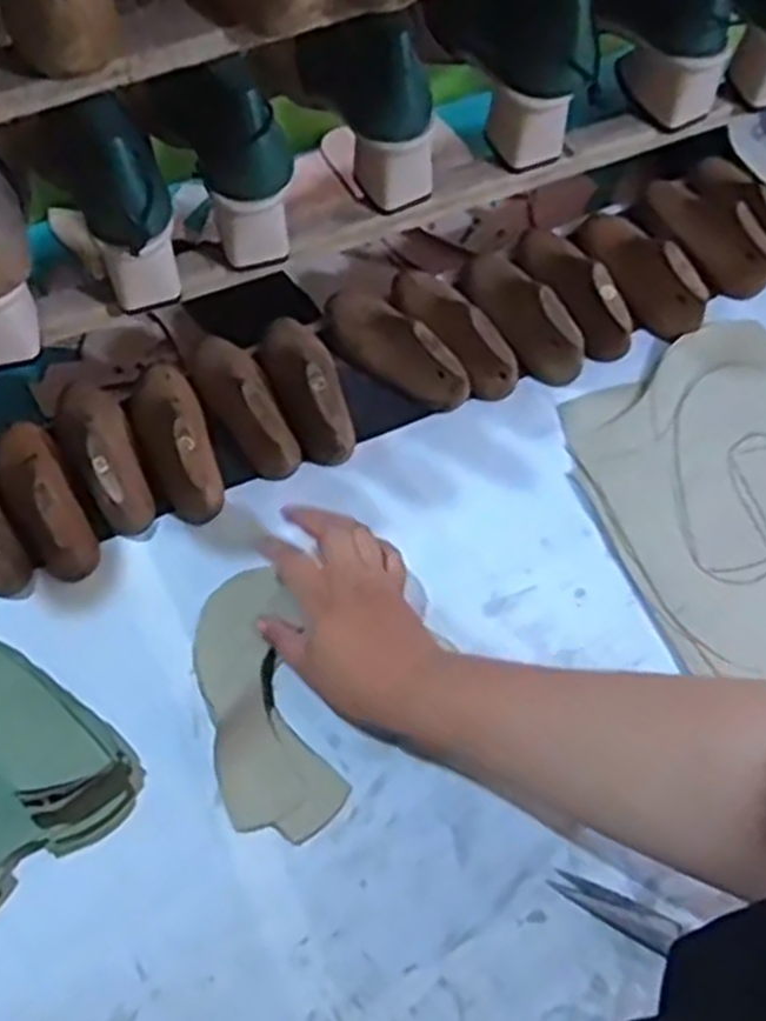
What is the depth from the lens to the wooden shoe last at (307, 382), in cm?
71.7
